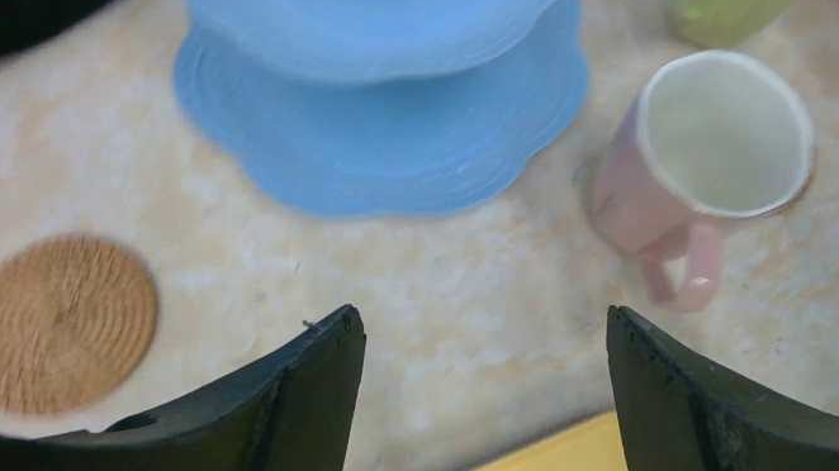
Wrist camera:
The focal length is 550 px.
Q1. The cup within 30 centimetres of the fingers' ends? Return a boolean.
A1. True

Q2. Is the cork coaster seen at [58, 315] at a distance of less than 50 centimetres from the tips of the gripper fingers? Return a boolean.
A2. True

